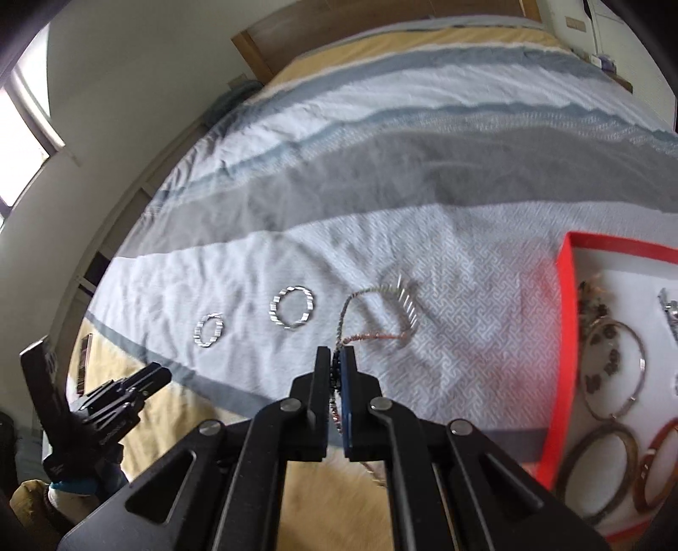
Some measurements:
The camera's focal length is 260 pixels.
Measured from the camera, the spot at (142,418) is 23.6 cm away.
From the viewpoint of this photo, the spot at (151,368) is 21.3 cm away.
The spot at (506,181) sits 19.8 cm from the camera.
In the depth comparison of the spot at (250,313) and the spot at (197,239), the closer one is the spot at (250,313).
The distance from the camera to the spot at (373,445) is 6.6 cm.
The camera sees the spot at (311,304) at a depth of 21.9 cm.
